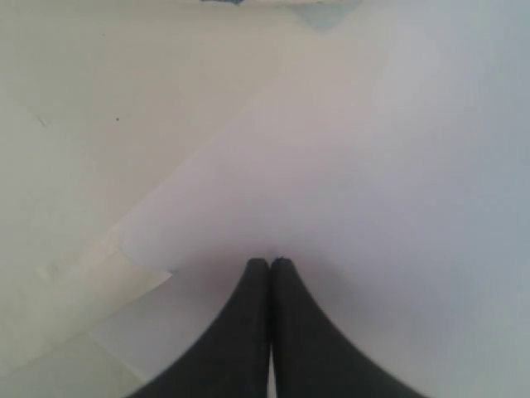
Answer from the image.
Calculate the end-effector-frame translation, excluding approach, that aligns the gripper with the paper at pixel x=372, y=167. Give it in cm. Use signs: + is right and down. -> (4.2, -2.0)
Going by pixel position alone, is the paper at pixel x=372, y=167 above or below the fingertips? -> above
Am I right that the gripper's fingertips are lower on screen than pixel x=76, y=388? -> no
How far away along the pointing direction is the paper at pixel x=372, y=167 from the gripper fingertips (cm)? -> 5.4
